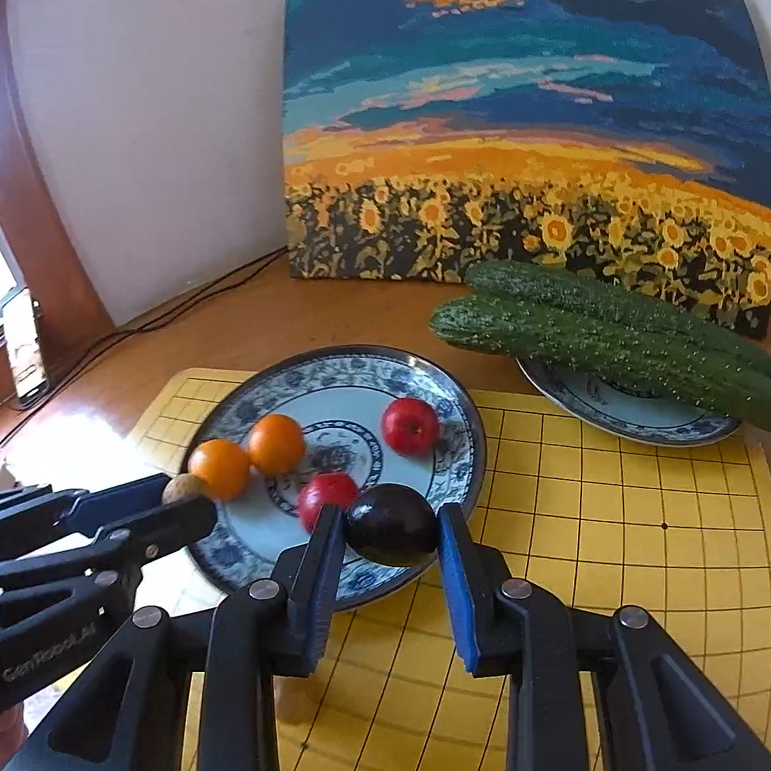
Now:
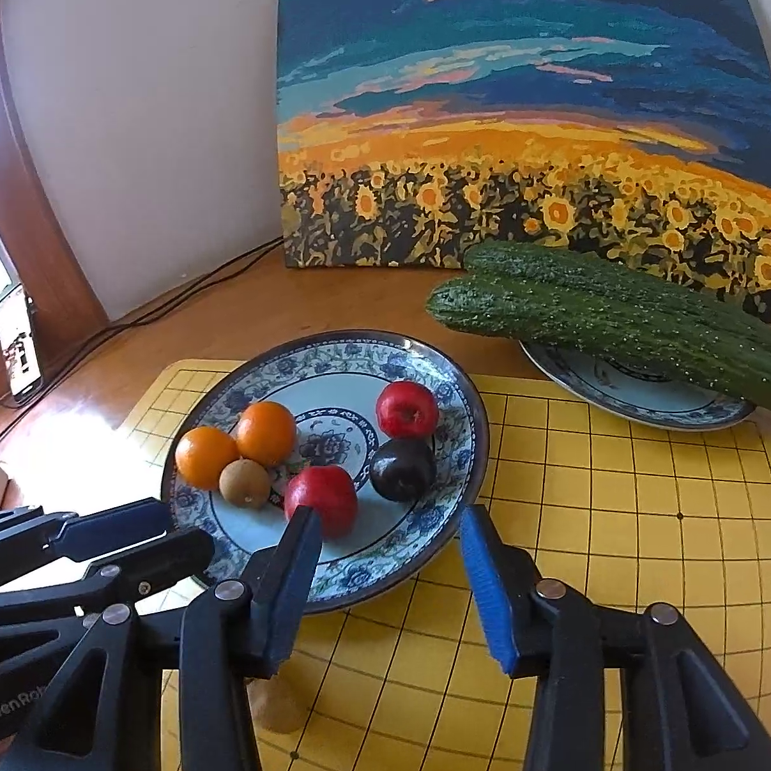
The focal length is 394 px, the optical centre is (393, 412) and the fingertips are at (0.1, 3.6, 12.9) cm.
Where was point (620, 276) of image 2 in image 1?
[613, 297]
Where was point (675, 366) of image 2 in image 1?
[663, 385]
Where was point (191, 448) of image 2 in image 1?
[205, 459]
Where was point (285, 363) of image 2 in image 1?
[293, 375]
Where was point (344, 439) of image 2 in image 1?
[350, 450]
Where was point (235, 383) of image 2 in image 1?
[245, 394]
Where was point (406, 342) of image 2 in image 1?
[409, 359]
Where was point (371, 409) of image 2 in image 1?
[376, 422]
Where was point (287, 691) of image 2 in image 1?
[299, 685]
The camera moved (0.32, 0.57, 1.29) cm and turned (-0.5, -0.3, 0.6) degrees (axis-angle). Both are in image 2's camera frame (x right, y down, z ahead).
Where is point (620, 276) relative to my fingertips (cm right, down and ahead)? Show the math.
Same point in image 1: (613, 297)
Lens distortion: too large to triangulate
Estimated depth ≈ 18.8 cm
Right of the camera ≈ 13.0 cm
Down from the camera ≈ -7.8 cm
From the fingertips = (right, down, depth) - fingertips = (13.0, -7.8, 18.8) - (0.1, 3.6, 12.9) = (12.9, -11.4, 5.9) cm
Between the fingers? no
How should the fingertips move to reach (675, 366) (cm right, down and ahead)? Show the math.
Same point in image 1: (663, 385)
Lens distortion: too large to triangulate
Estimated depth ≈ 15.5 cm
Right of the camera ≈ 13.8 cm
Down from the camera ≈ -2.3 cm
From the fingertips = (right, down, depth) - fingertips = (13.8, -2.3, 15.5) - (0.1, 3.6, 12.9) = (13.7, -5.9, 2.6) cm
Between the fingers? no
